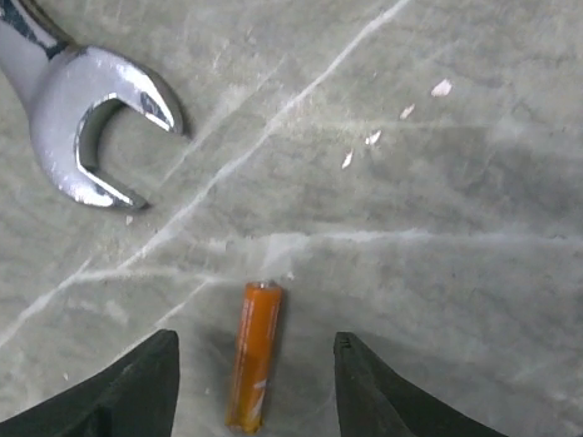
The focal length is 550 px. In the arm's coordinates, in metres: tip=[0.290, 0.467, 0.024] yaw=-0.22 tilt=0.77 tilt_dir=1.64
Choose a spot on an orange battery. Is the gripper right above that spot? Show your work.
Orange battery: pixel (262, 297)
Where the gripper would land: (255, 339)
Gap right in the picture ≈ 0.002 m
Gap up in the picture ≈ 0.012 m
Picture right, in the arm's axes = (cos(yaw), sin(yaw)) = (cos(-0.22), sin(-0.22)) = (0.976, -0.218)
Picture up, in the arm's axes = (-sin(yaw), cos(yaw)) = (0.218, 0.976)
Move = gap right × picture right + gap up × picture up = 0.002 × (0.976, -0.218) + 0.012 × (0.218, 0.976) = (0.005, 0.011) m
Target = tip + move = (0.290, 0.467) + (0.005, 0.011) = (0.295, 0.478) m
Length of the move = √(0.005² + 0.011²) = 0.012 m
Lined up (within 0.02 m)? 0.012 < 0.02, so yes
